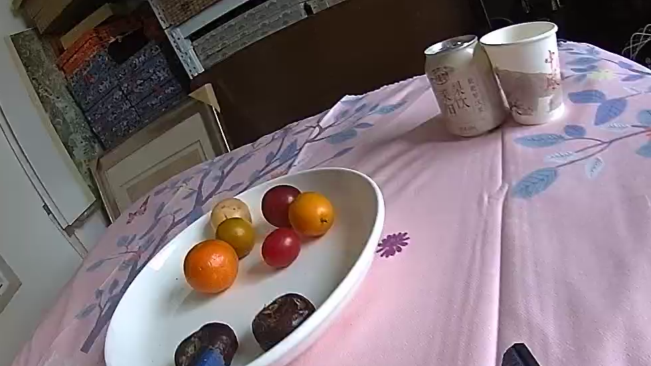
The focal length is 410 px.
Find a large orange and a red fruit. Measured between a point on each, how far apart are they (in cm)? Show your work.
Large orange: pixel (211, 263), depth ≈ 31.1 cm
Red fruit: pixel (278, 199), depth ≈ 35.8 cm
Offset in the image plane ≈ 7.1 cm
Depth offset = 35.8 − 31.1 = 4.7 cm
Distance = √(offset in the image plane² + depth offset²) = √(7.1² + 4.7²) = 8.5 cm
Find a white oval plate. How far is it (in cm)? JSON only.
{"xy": [159, 308], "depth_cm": 34.8}
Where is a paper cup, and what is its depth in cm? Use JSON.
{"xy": [523, 54], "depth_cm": 30.4}
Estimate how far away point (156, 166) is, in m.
1.316
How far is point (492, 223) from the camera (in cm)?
27.1
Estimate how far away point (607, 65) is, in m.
0.371
